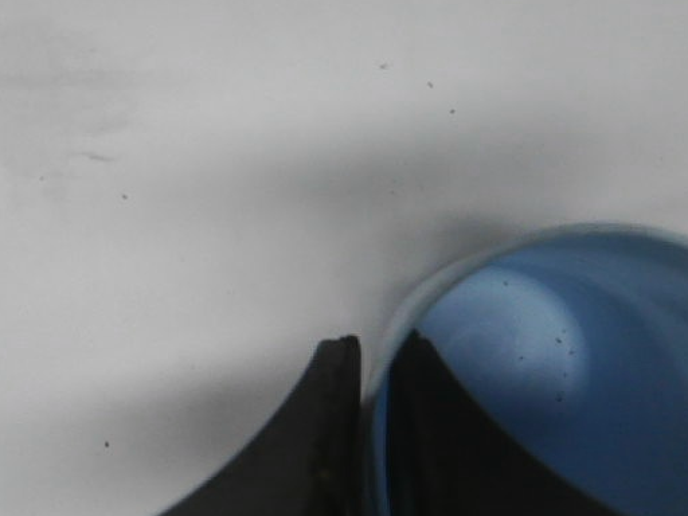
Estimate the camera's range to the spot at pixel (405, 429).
approx. 94 millimeters
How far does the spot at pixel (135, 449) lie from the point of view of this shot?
approx. 175 millimeters
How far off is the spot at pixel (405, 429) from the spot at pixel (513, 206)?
approx. 100 millimeters
